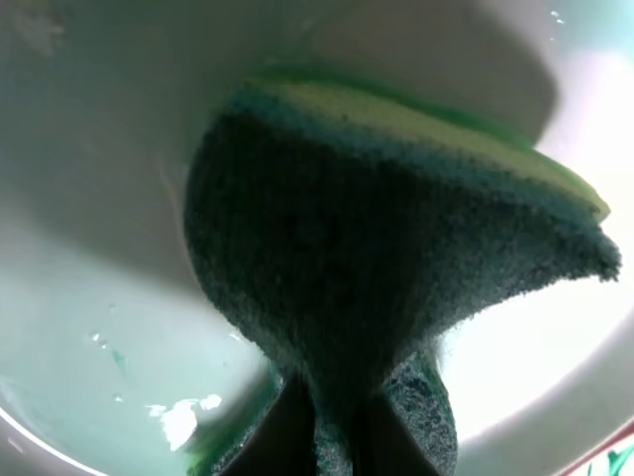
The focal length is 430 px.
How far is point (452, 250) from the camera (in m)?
0.075
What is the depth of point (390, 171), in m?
0.070
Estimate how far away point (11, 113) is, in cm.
6.3
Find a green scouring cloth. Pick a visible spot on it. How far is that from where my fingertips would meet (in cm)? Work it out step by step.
Where the fingertips would meet: at (327, 390), depth ≈ 9.5 cm
Green scouring cloth: at (379, 217), depth ≈ 7.0 cm
Forward = object depth − fingertip depth = 7.0 − 9.5 = -2.5 cm
Right of the fingertips ≈ 0.9 cm
Down from the fingertips ≈ -3.7 cm
Total distance = √(forward² + right² + down²) = √((-2.5)² + 0.9² + (-3.7)²) = 4.6 cm
